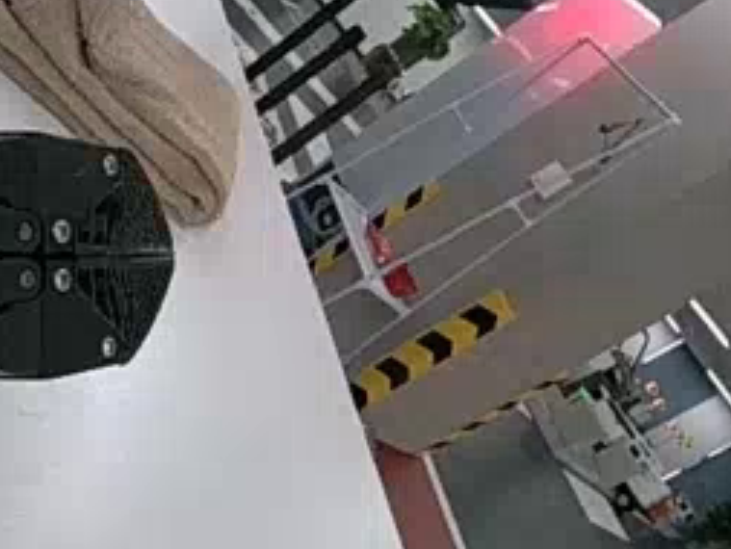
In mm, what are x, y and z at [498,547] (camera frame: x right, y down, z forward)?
(699, 1432, 3315)

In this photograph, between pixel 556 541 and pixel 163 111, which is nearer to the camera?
pixel 163 111

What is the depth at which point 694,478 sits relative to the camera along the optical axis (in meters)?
12.707

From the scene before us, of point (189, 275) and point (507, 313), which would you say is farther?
point (507, 313)

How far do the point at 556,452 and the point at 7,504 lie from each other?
665.1cm

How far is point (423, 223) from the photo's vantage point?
8.309 feet

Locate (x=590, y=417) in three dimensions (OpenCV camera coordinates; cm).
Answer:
(236.8, 150.0, 656.5)

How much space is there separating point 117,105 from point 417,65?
10.868 m

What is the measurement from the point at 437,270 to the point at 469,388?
542 millimetres

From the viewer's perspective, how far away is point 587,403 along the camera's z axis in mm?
6626

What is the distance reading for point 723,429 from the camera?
11.584 metres

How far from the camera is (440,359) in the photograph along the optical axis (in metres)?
2.280

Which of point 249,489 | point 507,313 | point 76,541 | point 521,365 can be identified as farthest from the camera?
point 521,365

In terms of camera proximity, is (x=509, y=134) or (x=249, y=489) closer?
(x=249, y=489)

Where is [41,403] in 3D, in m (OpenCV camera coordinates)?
(-0.128, 0.051, 0.253)

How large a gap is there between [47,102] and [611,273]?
7.003 feet

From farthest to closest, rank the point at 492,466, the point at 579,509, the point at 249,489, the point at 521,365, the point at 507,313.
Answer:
1. the point at 579,509
2. the point at 492,466
3. the point at 521,365
4. the point at 507,313
5. the point at 249,489

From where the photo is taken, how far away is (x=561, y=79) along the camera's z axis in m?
2.455

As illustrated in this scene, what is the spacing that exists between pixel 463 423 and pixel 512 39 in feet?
5.604

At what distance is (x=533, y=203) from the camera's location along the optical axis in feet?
7.560

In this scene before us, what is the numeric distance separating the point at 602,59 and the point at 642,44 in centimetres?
15.6

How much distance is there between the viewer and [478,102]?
258.5cm

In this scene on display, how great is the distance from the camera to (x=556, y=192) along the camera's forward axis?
2.264 metres
